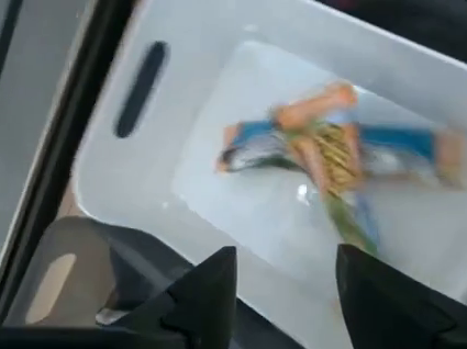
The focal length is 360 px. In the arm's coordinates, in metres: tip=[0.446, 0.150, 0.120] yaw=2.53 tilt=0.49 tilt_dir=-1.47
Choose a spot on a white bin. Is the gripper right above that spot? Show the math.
White bin: at (177, 165)
Where the gripper would land: (335, 235)
Gap right in the image ≈ -0.104 m
Gap up in the image ≈ 0.046 m
Image right, in the arm's axes = (cos(yaw), sin(yaw)) = (cos(2.53), sin(2.53)) = (-0.819, 0.574)
Image up, in the arm's axes = (-sin(yaw), cos(yaw)) = (-0.574, -0.819)
Move = gap right × image right + gap up × image up = -0.104 × (-0.819, 0.574) + 0.046 × (-0.574, -0.819) = (0.059, -0.097) m
Target = tip + move = (0.446, 0.150) + (0.059, -0.097) = (0.505, 0.053) m
Length of the move = √(0.059² + (-0.097)²) = 0.114 m
Lined up (within 0.02 m)? 0.114 ≥ 0.02, so no
